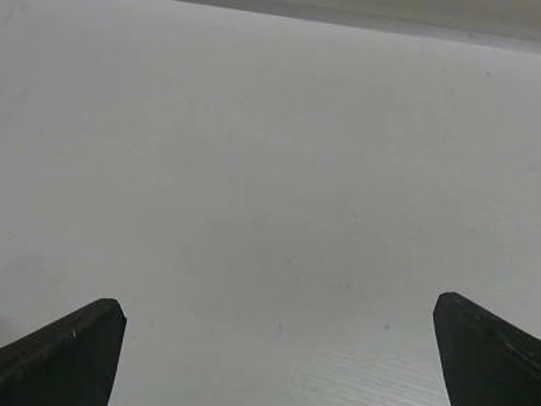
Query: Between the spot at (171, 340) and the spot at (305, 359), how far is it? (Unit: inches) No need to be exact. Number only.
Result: 4
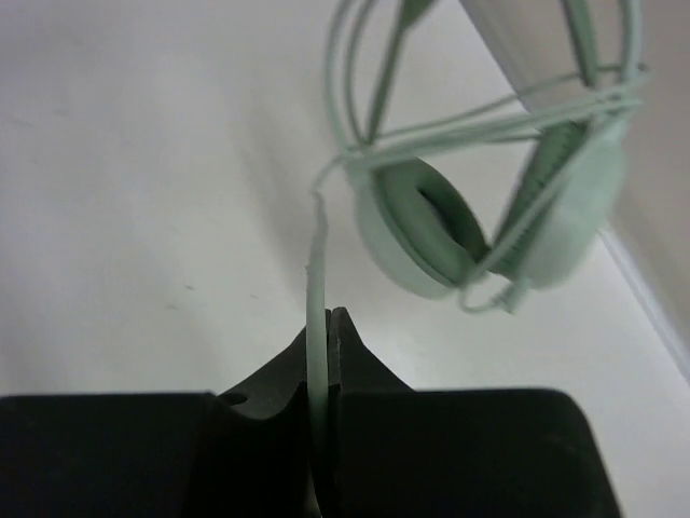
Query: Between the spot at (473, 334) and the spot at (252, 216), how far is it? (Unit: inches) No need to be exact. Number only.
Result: 11
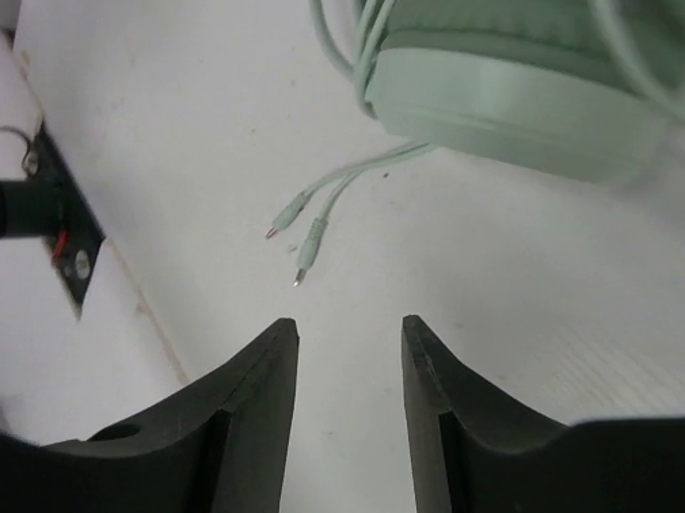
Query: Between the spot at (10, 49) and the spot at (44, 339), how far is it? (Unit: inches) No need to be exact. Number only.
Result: 15
